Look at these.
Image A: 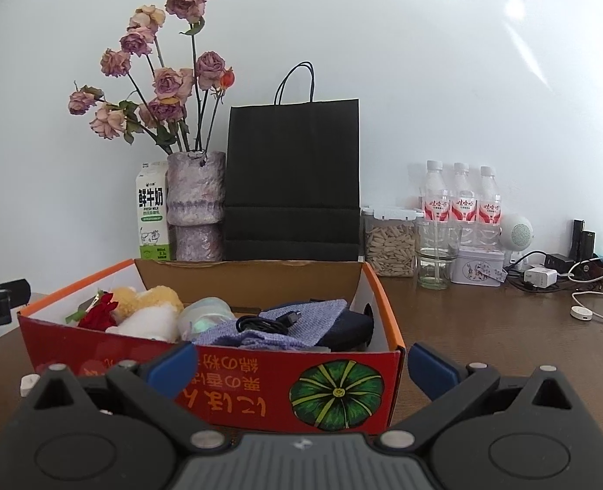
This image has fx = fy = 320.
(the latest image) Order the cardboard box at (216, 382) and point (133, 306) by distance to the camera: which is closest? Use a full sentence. Depth-wise, of the cardboard box at (216, 382) and point (133, 306), the nearer is the cardboard box at (216, 382).
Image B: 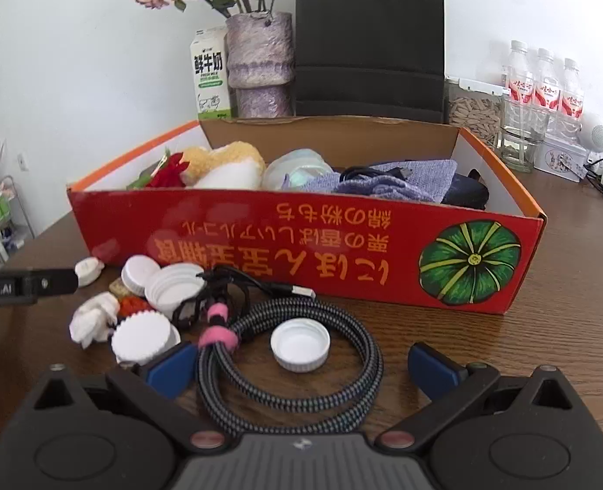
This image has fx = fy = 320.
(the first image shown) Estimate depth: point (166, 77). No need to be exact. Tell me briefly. The camera's distance to point (166, 77) comes out to 475 millimeters.
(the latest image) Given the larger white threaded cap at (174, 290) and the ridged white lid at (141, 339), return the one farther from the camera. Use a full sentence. Comparing how far the larger white threaded cap at (174, 290) and the ridged white lid at (141, 339) are from the camera, the farther is the larger white threaded cap.
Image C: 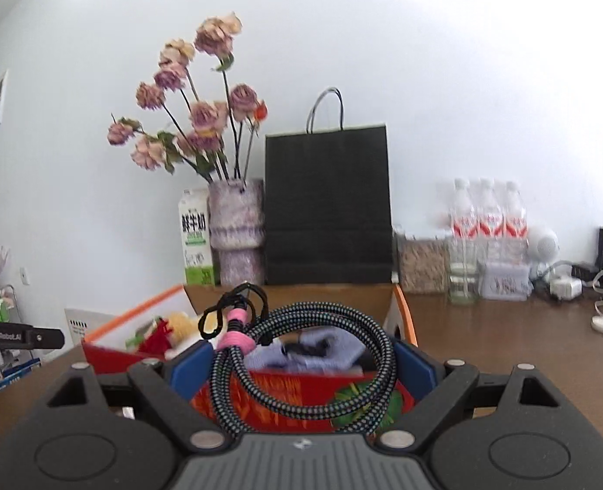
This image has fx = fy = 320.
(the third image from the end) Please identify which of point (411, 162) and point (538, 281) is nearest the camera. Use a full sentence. Measured from the camera, the closer of point (411, 162) and point (538, 281) is point (538, 281).
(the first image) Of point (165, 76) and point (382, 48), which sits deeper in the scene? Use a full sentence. Comparing how far point (165, 76) and point (382, 48) are from the camera, the farther is point (382, 48).
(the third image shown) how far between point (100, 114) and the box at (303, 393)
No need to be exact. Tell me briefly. Point (100, 114) and the box at (303, 393) are 1093 millimeters apart.
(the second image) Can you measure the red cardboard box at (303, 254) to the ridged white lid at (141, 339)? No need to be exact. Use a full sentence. The estimated distance from the ridged white lid at (141, 339) to the red cardboard box at (303, 254) is 102 millimeters.
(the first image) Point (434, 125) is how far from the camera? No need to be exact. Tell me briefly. The distance between the lens and point (434, 125) is 623 millimeters.
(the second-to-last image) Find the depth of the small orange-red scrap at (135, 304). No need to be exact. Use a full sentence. The depth at the small orange-red scrap at (135, 304) is 180 millimeters.
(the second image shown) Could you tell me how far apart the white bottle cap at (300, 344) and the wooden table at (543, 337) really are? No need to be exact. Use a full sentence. Measured in 3D, the distance from the white bottle cap at (300, 344) to the wooden table at (543, 337) is 154 millimeters.
